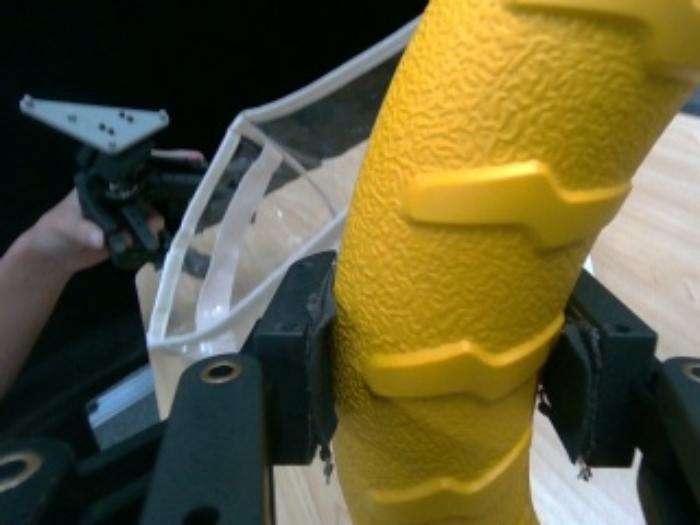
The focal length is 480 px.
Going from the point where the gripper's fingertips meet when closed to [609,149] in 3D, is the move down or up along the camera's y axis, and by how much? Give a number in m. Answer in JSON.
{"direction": "up", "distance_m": 0.023}

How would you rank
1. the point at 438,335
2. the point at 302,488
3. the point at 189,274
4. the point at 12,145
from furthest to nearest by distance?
the point at 12,145 → the point at 189,274 → the point at 302,488 → the point at 438,335

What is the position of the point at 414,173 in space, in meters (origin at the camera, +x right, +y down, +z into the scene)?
(0.009, -0.012, 0.064)

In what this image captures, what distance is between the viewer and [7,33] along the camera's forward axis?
3.308 ft

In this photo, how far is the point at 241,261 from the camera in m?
0.510

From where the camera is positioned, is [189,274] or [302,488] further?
[189,274]

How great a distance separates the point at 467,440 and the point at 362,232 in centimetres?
3.9

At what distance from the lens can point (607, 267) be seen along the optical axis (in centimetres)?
36.4

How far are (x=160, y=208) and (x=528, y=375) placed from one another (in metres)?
0.404

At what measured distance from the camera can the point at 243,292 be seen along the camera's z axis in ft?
1.619

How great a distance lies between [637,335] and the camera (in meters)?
0.069

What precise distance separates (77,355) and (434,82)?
4.522ft

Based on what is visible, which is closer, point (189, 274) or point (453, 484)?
point (453, 484)

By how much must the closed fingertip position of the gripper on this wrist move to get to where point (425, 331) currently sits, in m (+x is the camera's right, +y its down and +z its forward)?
(-0.008, 0.002, -0.041)

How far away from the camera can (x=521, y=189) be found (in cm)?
5.8

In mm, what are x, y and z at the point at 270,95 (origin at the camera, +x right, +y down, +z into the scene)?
(-210, -447, 1291)

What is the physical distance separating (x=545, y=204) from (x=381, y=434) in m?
0.047

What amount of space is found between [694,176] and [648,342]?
43.3 cm

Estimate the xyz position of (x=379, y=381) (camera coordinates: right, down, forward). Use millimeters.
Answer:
(5, 19, 74)

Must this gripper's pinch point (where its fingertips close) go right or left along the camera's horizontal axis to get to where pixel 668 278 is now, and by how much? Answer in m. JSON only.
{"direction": "right", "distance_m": 0.221}

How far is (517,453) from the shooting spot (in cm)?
8.4

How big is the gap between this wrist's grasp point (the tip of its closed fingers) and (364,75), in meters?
0.287

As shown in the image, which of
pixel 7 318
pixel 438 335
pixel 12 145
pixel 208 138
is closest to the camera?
pixel 438 335

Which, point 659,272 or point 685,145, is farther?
point 685,145

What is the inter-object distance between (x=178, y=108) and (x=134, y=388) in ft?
2.838

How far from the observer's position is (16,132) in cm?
110.0

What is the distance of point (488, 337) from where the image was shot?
0.069 meters
